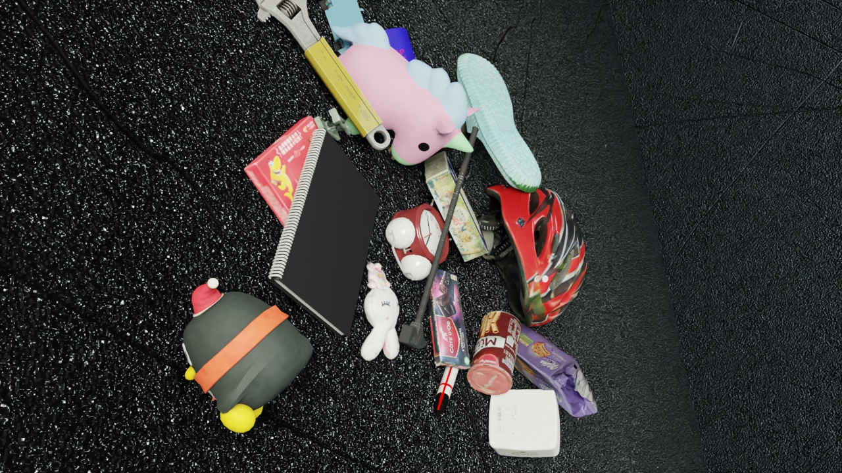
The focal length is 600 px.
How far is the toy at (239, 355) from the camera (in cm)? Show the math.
Endpoints: (191, 293), (292, 381)
Real size ≈ 11.9 cm
Apparent size = √((292 - 191)² + (381 - 293)²) = 134 px
Distance = focal length × real size / apparent size = 600 × 11.9 / 134 = 53.3 cm
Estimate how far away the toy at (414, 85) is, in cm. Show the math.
Endpoints: (360, 23), (433, 155)
Real size ≈ 20.2 cm
Apparent size = √((433 - 360)² + (155 - 23)²) = 151 px
Distance = focal length × real size / apparent size = 600 × 20.2 / 151 = 80.3 cm
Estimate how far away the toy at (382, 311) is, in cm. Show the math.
Endpoints: (378, 263), (371, 360)
Real size ≈ 12.5 cm
Apparent size = √((378 - 371)² + (360 - 263)²) = 97 px
Distance = focal length × real size / apparent size = 600 × 12.5 / 97 = 77.3 cm
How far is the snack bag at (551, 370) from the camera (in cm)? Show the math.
Endpoints: (518, 343), (597, 408)
Real size ≈ 17.2 cm
Apparent size = √((597 - 518)² + (408 - 343)²) = 102 px
Distance = focal length × real size / apparent size = 600 × 17.2 / 102 = 101.2 cm
